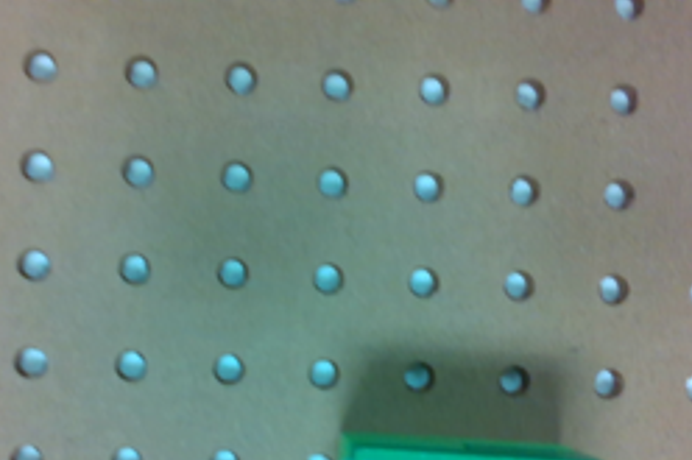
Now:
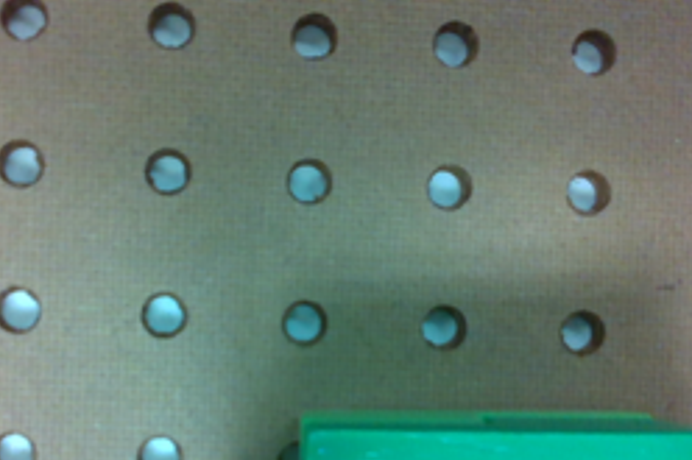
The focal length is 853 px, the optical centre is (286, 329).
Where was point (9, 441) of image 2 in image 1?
[124, 453]
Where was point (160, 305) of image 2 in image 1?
[226, 361]
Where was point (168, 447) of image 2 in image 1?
[230, 457]
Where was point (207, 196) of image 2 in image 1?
[259, 289]
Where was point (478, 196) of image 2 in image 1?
[443, 288]
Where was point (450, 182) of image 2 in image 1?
[425, 278]
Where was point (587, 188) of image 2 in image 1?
[519, 280]
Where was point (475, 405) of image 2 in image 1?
[440, 431]
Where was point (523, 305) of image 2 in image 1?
[473, 363]
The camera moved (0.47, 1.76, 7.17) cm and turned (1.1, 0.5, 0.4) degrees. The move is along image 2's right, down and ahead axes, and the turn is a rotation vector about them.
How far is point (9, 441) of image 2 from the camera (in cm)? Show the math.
Match in image 1: (124, 453)
Lens distortion: small
With the camera's turn undone = (124, 453) rotated by (-1.1, -0.5, -0.4) degrees = (117, 471)
Shift in x = 117 - 9 = 108 px
Pixels from centre = 117 - 286 = -169 px
Depth = (focal length × move right - pixels from centre × move ahead) / shift = (853 × 0.47 - (-169) × 7.17) / 108 = (400.91 - (-1211.73)) / 108 = 1612.64 / 108 = 14.9 cm
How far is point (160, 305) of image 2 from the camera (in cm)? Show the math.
Match in image 1: (226, 361)
Lens distortion: small
With the camera's turn undone = (226, 361) rotated by (-1.1, -0.5, -0.4) degrees = (219, 378)
Shift in y = 378 - 305 = 73 px
Pixels from centre = 378 - 329 = 49 px
Depth = (focal length × move down - pixels from centre × move ahead) / shift = (853 × 1.76 - 49 × 7.17) / 73 = (1501.28 - 351.33) / 73 = 1149.95 / 73 = 15.8 cm
